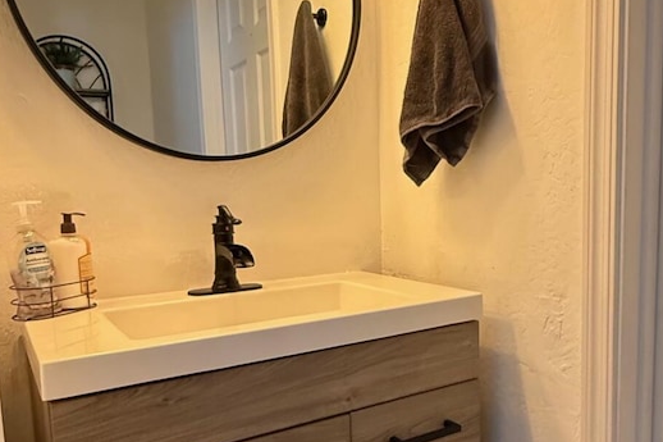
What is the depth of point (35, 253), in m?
1.111
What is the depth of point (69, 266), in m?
1.155
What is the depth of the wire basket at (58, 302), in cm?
113.0
